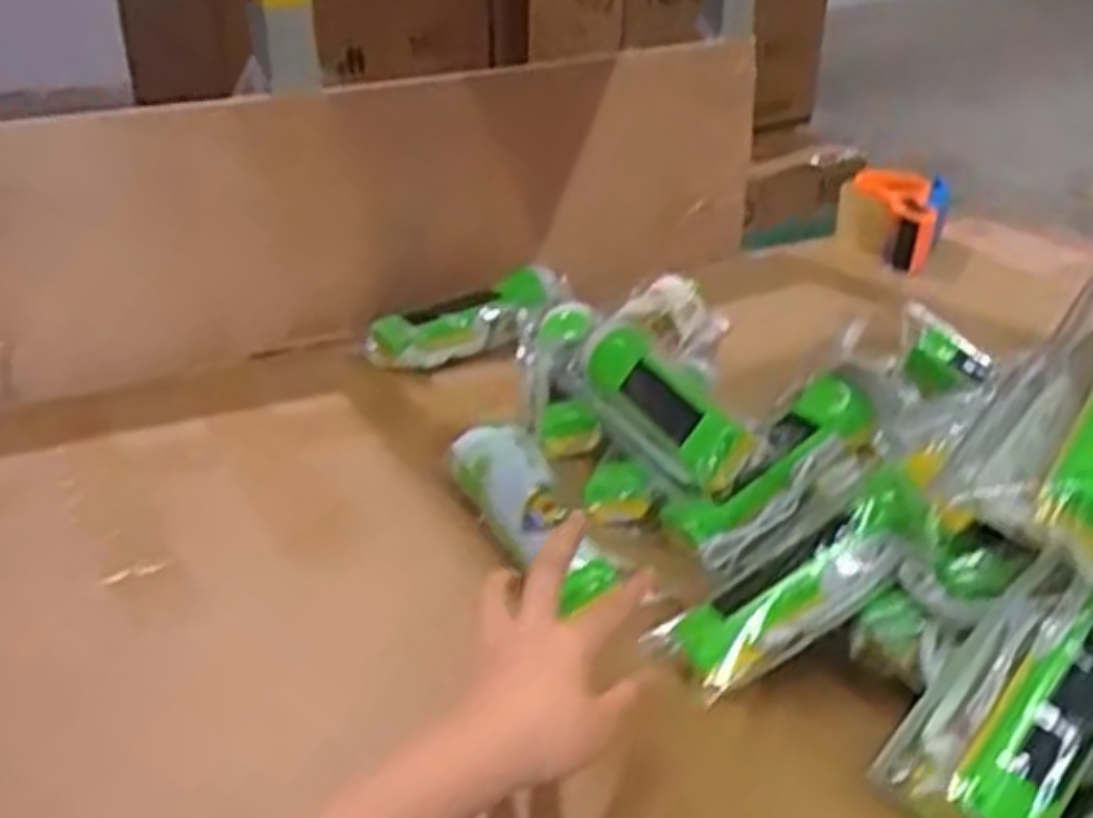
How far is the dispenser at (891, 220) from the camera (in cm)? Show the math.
Endpoints: (837, 220), (944, 220)
Actual size ~ 11.2 cm
Apparent size = 944 - 837 = 107 px
Focal length ~ 1160 px
Depth = focal length * actual size / apparent size = 1160 * 11.2 / 107 = 121.4 cm
